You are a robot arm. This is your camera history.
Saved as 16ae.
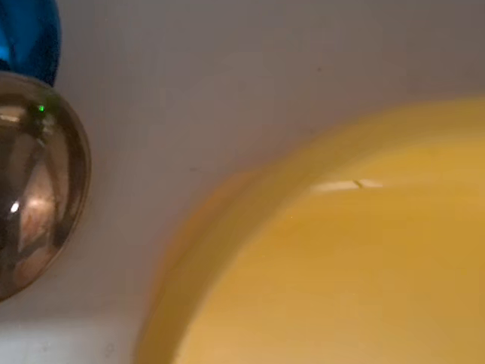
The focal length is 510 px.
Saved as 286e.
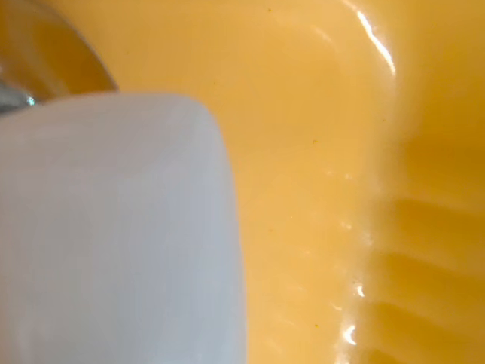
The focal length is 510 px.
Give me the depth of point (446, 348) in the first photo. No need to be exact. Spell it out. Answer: Sixteen centimetres.
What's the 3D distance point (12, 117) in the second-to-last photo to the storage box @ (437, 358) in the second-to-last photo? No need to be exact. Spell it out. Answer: Thirteen centimetres.
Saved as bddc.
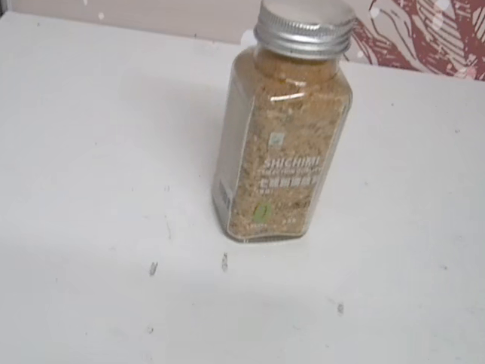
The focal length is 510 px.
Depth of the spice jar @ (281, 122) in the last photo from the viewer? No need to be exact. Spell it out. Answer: Twenty-five centimetres.
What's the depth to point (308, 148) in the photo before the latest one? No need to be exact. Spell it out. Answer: Fourteen centimetres.
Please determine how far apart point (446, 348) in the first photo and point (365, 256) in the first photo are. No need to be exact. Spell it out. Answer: Four centimetres.
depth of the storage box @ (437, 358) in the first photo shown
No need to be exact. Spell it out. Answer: Sixteen centimetres.
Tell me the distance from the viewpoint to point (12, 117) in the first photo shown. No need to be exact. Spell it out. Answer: Nine centimetres.
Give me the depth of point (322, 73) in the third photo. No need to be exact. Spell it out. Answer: Twenty-five centimetres.
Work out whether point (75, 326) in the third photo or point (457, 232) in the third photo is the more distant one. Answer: Point (457, 232) in the third photo.
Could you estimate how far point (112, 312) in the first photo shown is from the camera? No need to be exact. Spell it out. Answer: Thirteen centimetres.
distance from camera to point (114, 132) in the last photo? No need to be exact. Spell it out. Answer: Thirty-five centimetres.
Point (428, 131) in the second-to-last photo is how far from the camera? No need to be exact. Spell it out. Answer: Fifteen centimetres.
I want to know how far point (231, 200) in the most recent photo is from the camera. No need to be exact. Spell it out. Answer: Twenty-eight centimetres.
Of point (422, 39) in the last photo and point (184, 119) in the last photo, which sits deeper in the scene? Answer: Point (422, 39) in the last photo.
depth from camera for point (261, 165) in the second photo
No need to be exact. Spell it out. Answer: Fourteen centimetres.
